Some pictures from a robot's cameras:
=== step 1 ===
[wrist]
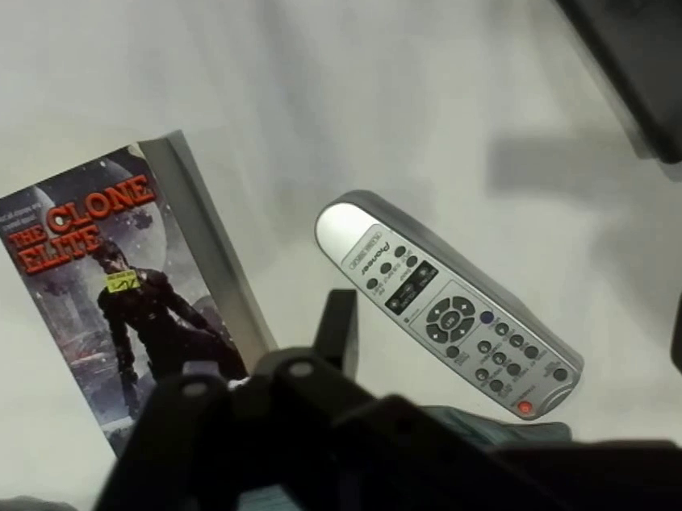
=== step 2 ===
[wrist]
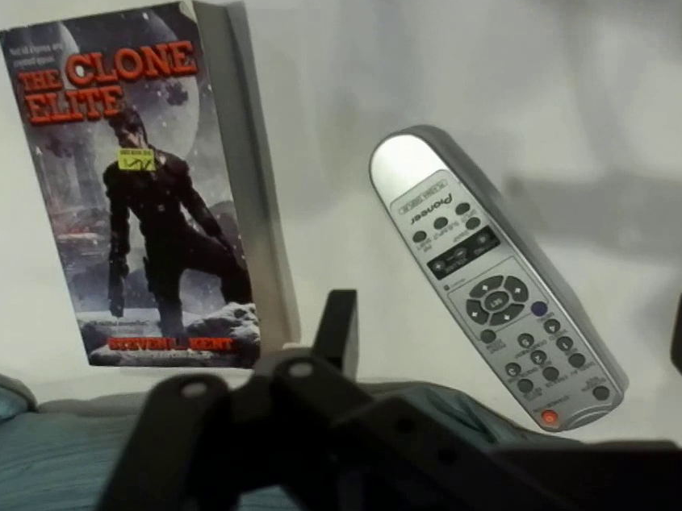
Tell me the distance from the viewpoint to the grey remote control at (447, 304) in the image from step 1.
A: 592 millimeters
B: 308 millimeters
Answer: B
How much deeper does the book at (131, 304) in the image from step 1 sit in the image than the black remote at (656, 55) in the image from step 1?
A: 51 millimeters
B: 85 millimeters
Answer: B
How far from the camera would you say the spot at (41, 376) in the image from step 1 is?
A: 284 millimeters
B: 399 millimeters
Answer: B
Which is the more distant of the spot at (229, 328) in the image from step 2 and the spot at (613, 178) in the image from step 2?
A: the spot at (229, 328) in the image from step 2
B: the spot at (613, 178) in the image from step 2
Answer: A
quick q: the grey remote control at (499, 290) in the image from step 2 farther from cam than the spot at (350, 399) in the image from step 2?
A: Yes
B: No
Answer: A
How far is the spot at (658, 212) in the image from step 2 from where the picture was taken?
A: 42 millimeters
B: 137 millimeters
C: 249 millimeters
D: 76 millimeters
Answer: C
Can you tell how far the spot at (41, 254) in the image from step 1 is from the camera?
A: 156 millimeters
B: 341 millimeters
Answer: B
